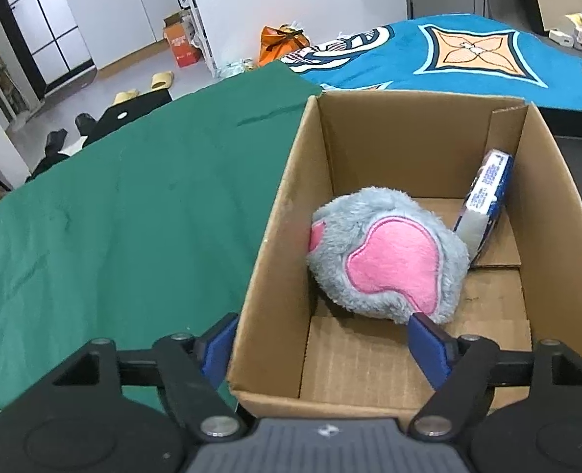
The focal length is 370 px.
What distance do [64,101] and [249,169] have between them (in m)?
2.633

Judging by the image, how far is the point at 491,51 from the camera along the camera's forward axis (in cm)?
42.6

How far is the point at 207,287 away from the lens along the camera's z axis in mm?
284

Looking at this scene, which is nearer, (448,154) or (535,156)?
(535,156)

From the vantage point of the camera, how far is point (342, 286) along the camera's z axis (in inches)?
7.06

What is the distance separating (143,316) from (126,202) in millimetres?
167

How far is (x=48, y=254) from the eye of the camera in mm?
374

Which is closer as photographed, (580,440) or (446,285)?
(580,440)

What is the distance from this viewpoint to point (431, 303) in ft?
0.544

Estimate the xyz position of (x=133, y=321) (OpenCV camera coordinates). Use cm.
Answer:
(-13.3, 7.0, 28.0)

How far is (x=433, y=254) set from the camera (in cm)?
16.5

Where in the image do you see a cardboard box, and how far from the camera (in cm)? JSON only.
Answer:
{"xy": [278, 244], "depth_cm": 15.8}

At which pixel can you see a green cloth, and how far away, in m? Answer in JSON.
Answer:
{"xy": [86, 224], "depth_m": 0.387}

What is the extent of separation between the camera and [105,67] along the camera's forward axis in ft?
7.047

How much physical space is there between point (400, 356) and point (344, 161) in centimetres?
14.4

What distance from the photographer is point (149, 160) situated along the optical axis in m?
0.433

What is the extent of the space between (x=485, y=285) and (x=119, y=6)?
260.5 centimetres

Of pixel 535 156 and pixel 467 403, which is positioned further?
pixel 535 156

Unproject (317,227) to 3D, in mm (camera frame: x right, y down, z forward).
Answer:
(14, -5, 197)
